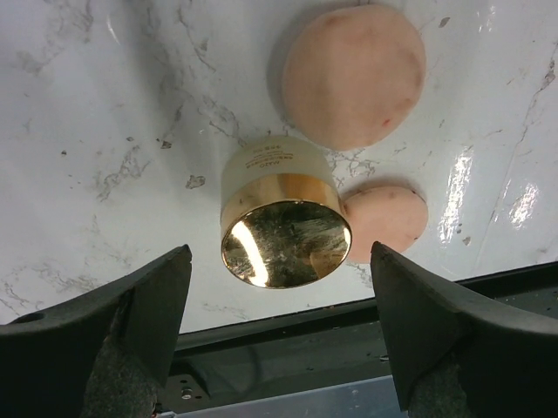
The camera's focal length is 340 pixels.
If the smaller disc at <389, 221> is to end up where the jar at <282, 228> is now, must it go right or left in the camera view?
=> left
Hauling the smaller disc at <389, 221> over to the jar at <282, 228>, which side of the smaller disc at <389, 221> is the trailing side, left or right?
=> right
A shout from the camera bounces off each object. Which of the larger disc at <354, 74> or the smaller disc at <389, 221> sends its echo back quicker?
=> the larger disc
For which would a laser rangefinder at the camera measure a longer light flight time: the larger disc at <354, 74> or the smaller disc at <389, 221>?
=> the smaller disc
